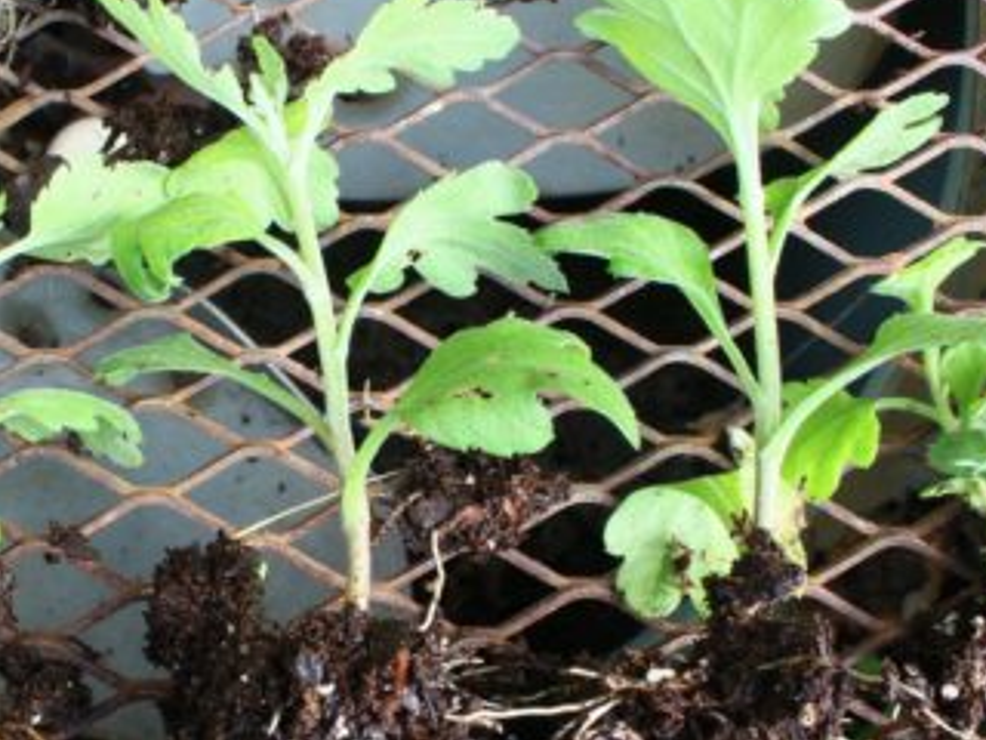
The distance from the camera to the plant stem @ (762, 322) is 0.41 m.
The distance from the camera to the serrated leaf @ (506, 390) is 0.40 m.
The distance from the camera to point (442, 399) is 0.40 m.
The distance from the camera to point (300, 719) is 0.40 m.
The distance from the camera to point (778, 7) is 0.38 m.
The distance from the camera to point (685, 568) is 0.41 m.
